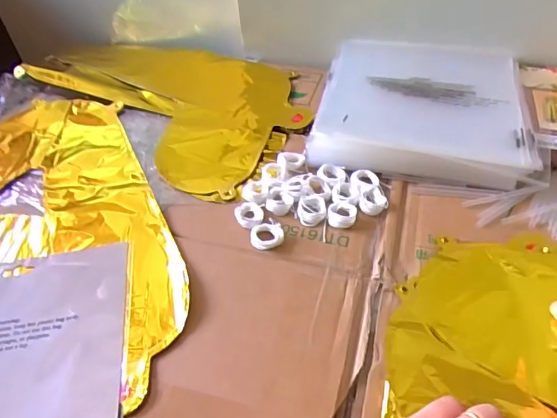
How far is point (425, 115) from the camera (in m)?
0.503
